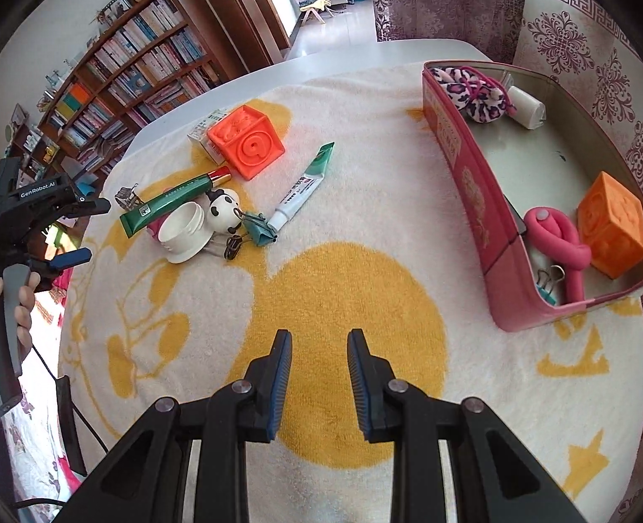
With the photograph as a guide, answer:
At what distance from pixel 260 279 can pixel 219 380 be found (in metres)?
0.086

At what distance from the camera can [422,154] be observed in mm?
205

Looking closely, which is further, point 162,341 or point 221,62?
point 221,62

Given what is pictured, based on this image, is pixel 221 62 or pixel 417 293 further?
pixel 221 62

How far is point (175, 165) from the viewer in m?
0.312

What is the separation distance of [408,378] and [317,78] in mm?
385

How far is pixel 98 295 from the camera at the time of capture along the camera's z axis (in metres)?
0.258

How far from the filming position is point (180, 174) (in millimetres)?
296

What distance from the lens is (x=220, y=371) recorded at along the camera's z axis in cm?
17.3

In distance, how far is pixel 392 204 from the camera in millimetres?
193

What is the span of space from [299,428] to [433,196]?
0.641 ft

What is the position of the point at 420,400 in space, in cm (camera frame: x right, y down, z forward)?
(3.1, 4.2, 6.6)

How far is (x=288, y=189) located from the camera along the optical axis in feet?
0.745

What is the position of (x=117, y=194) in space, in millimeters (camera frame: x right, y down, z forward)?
(-288, -99, 273)

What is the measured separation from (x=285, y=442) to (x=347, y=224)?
0.539 feet

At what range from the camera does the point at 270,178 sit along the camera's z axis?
0.241m

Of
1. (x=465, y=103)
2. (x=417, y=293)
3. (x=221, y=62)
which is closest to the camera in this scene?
(x=417, y=293)

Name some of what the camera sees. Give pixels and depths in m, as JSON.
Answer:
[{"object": "pink tin", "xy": [470, 190], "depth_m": 0.155}]
